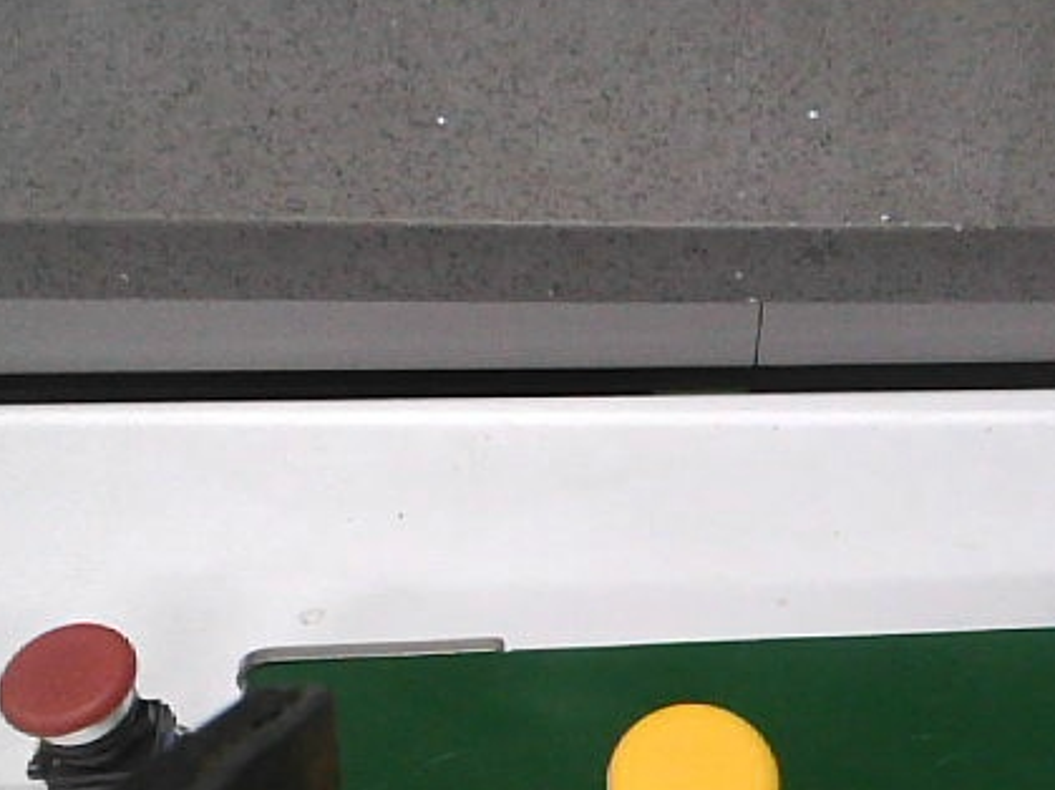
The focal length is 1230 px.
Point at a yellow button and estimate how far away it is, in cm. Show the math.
Position in the image: (691, 768)
Endpoints: (608, 786), (779, 786)
Size in pixels = 779 - 608 = 171 px
Real size ≈ 3.7 cm
Distance from the camera = focal length · real size / size in pixels = 1230 · 3.7 / 171 = 26.6 cm
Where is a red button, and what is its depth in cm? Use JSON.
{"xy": [69, 675], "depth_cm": 36.2}
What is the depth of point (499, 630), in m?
0.467
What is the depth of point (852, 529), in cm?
50.7
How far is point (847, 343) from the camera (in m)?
0.551
